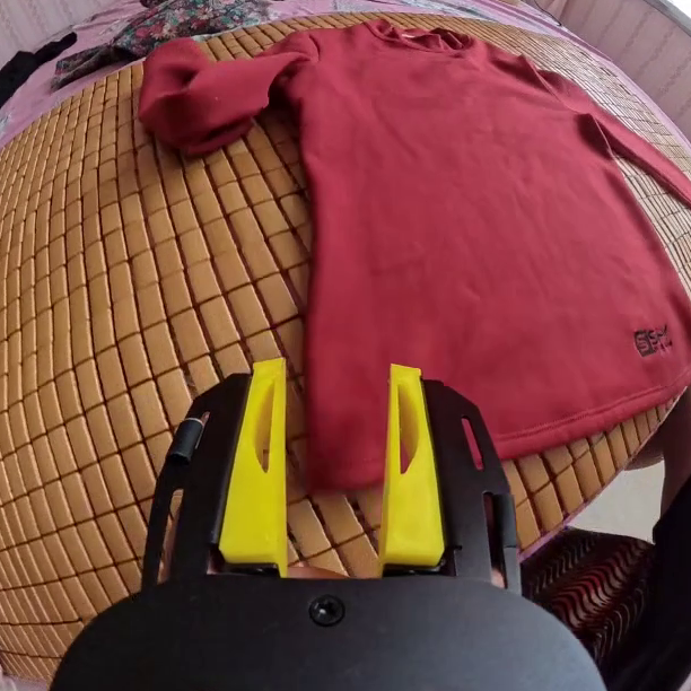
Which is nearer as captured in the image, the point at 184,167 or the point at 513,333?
the point at 513,333

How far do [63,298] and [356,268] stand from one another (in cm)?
29.8

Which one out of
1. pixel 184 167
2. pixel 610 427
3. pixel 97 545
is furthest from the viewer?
pixel 184 167

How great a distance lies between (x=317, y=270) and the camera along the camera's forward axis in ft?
0.825

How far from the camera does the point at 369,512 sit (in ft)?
0.704

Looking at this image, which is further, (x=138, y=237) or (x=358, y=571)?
(x=138, y=237)

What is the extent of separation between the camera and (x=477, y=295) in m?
0.254

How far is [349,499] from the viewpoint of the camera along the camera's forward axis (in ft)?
0.708

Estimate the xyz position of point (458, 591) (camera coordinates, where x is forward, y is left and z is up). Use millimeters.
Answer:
(47, -22, -45)

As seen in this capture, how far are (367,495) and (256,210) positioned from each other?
268 millimetres

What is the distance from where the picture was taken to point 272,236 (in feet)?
0.910

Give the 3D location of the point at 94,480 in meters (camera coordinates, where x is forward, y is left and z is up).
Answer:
(0.203, 0.212, -0.111)

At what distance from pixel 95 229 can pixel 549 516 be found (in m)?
0.528

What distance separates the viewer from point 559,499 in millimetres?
220

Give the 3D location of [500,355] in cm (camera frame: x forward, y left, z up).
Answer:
(24.1, -12.6, -0.7)

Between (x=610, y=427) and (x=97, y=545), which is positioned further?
(x=610, y=427)

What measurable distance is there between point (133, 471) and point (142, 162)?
345 mm

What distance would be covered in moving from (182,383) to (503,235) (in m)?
0.310

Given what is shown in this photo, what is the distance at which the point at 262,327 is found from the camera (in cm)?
25.0

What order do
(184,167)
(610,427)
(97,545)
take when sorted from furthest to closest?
(184,167) > (610,427) > (97,545)

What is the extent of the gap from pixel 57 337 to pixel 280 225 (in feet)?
0.818

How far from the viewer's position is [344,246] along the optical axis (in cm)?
25.9

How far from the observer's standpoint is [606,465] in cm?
23.0
